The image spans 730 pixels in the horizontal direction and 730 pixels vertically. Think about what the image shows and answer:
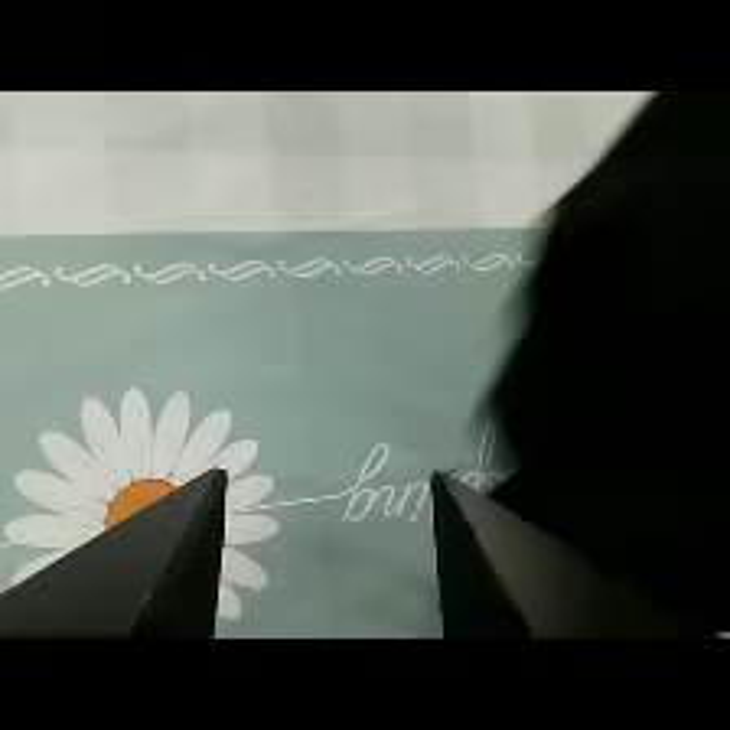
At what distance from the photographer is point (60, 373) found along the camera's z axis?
1.128ft

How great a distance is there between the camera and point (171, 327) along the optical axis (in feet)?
1.192

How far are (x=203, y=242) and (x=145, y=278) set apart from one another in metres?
0.033

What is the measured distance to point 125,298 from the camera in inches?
14.04

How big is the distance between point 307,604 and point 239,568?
3.9 centimetres

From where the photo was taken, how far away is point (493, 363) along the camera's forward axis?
0.425 meters

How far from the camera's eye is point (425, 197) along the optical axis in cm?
41.6

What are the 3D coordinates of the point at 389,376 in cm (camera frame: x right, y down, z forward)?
(2.5, -0.1, 40.2)

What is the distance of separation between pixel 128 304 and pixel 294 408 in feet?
0.303

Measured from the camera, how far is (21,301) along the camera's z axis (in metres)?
0.340

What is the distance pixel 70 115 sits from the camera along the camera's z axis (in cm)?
35.2

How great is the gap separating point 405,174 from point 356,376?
111mm

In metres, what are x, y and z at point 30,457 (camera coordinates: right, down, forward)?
(-0.133, 0.035, 0.337)

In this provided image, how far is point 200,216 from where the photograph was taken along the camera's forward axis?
371 millimetres

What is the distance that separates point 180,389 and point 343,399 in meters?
0.081

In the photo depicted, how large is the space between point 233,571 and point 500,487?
14.7 cm

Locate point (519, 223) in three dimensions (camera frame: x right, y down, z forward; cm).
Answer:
(10.0, -8.6, 43.7)

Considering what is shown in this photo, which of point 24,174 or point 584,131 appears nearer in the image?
point 24,174

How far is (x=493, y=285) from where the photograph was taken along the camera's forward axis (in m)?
0.428
